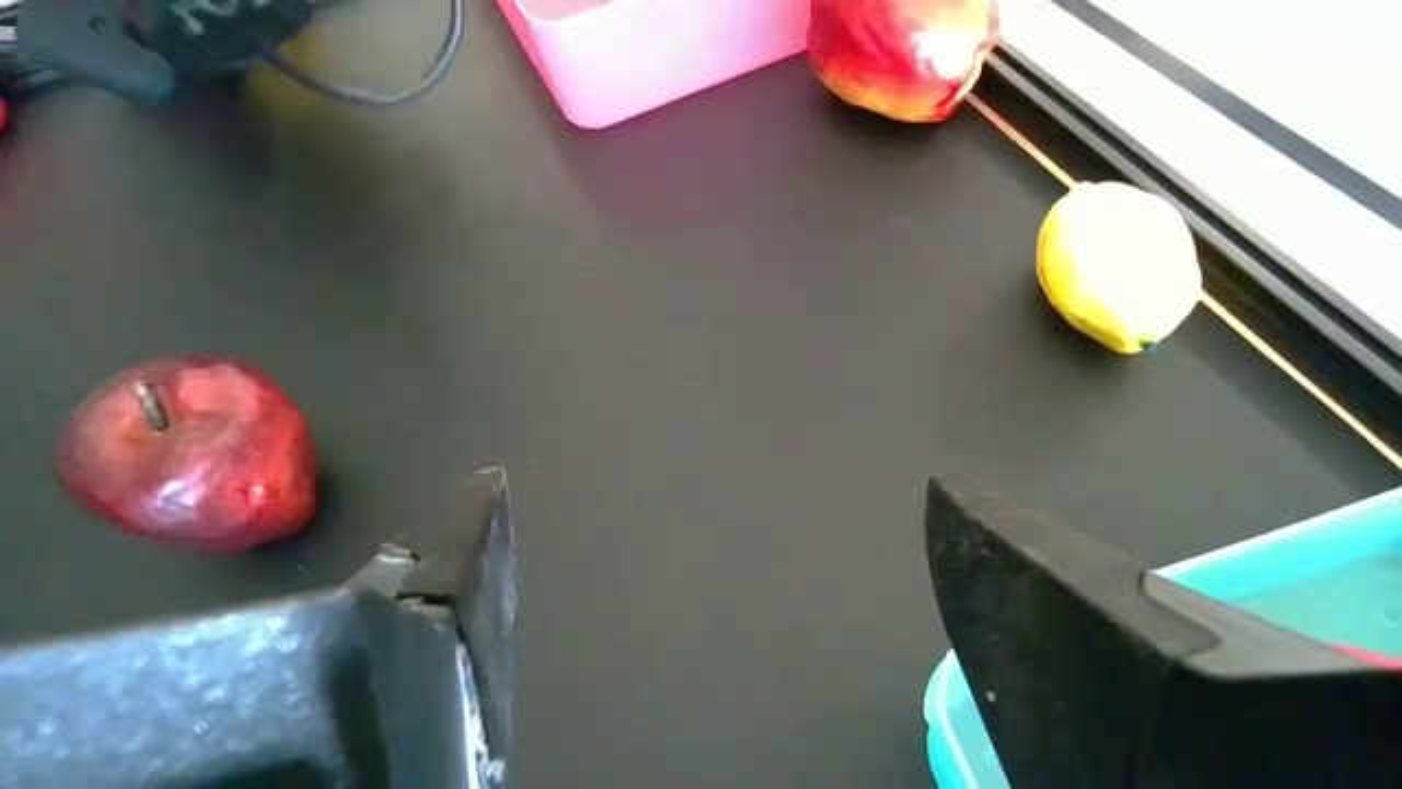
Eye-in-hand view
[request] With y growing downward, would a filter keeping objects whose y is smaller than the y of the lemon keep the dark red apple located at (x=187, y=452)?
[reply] no
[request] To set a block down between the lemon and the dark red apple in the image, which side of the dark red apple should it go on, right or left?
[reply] right
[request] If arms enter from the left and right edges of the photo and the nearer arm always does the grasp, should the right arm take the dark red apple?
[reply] no
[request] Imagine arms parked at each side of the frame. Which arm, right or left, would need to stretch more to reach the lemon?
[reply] left
